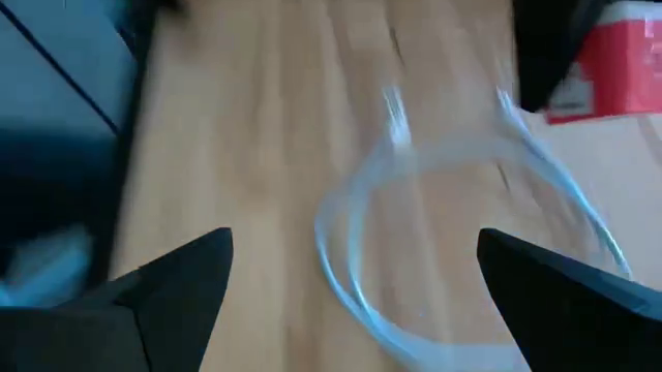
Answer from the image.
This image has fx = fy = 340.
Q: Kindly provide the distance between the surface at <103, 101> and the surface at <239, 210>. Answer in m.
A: Somewhere around 0.138 m.
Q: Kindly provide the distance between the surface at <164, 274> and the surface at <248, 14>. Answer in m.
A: Somewhere around 0.269 m.
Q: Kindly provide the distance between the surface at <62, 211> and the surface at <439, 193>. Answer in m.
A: Somewhere around 0.233 m.
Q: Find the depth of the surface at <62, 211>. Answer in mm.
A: Roughly 205 mm from the viewpoint.
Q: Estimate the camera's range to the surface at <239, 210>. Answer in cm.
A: Roughly 20.5 cm from the viewpoint.
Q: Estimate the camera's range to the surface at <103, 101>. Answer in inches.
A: 9.5 in, roughly.
